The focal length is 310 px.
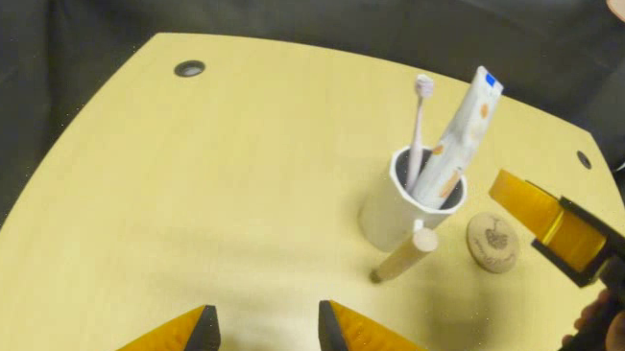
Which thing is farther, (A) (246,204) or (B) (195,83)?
(B) (195,83)

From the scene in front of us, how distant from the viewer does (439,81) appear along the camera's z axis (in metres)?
0.564

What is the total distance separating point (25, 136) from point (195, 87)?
597mm

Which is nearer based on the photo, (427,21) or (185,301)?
(185,301)

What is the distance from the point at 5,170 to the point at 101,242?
592 millimetres

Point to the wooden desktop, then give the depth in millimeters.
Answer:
(187, 211), 314 millimeters

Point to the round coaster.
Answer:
(492,242)

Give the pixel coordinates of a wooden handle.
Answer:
(406, 255)

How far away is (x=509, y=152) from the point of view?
453mm

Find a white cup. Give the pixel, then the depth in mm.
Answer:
[391, 216], 280 mm

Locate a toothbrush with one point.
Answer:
(418,120)

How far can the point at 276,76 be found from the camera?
0.490 metres

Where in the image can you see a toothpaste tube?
(468, 129)

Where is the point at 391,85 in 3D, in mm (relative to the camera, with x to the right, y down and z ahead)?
(148, -184, 524)

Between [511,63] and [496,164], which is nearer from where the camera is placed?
[496,164]

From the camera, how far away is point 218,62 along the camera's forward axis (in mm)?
500

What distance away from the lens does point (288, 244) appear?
310 mm

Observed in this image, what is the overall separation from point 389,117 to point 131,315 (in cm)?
45.9

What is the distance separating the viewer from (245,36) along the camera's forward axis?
629 millimetres

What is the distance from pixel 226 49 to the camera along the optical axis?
0.534m

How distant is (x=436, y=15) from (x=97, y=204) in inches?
29.02

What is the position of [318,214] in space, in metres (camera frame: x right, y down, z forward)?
(0.007, 0.049, 0.338)

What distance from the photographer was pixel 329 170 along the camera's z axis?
0.378 meters
